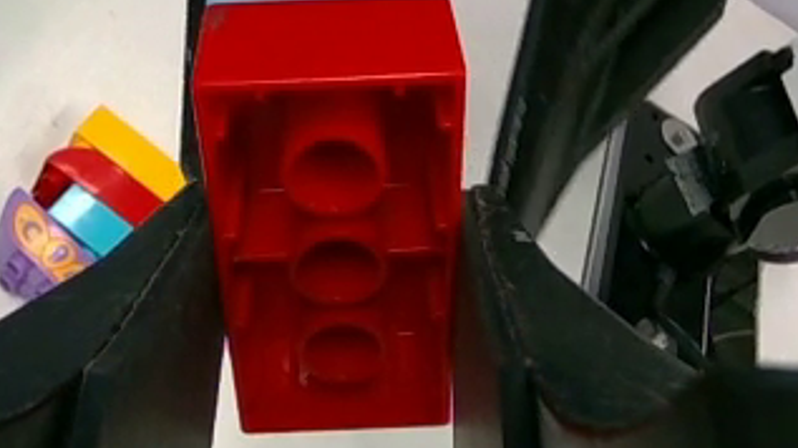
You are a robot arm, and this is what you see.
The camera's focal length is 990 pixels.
**Is the sign of range_to(the red rectangular plastic brick near (x=328, y=99)) minus range_to(the yellow brick near (x=104, y=132)) positive or negative?**
Negative

**If this photo were printed on thin paper and viewed from the front, which side would the yellow brick near (x=104, y=132) be on, left or right?**
Left

**If the yellow brick near (x=104, y=132) and the red rectangular plastic brick near (x=328, y=99) were both pushed leftward across the camera's view, which of the yellow brick near (x=104, y=132) or the red rectangular plastic brick near (x=328, y=99) would be in the lead?**
The yellow brick

